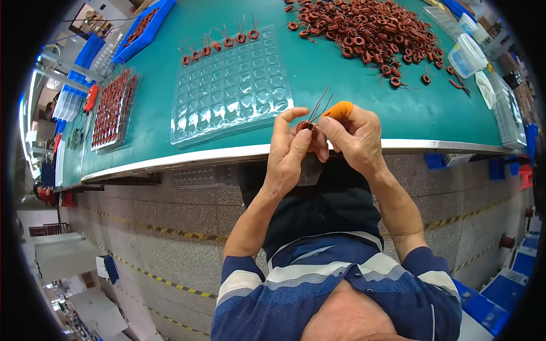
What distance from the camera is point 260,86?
33.1cm

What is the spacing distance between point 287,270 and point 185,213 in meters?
1.078

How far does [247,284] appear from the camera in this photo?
9.54 inches

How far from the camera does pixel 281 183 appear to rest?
24.3 centimetres

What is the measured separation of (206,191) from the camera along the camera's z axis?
1.103 meters

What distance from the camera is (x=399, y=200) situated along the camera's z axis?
9.80 inches

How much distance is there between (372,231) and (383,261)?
8.92 inches

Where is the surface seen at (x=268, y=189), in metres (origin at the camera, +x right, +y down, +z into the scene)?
(-0.018, 0.020, 0.265)

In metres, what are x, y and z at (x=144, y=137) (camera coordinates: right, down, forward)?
(-0.389, -0.111, 0.381)

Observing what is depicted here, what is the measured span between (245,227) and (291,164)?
0.528ft

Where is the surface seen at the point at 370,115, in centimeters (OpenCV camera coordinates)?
(11.0, -7.5, 18.5)

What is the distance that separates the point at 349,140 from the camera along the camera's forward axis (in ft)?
0.642

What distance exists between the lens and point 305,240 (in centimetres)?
39.6

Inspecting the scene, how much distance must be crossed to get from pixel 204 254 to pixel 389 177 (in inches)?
48.89

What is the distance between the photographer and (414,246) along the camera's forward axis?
0.248 metres

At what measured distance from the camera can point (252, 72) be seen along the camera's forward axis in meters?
0.334

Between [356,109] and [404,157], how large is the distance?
105.9 centimetres

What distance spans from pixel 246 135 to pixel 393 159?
3.340ft
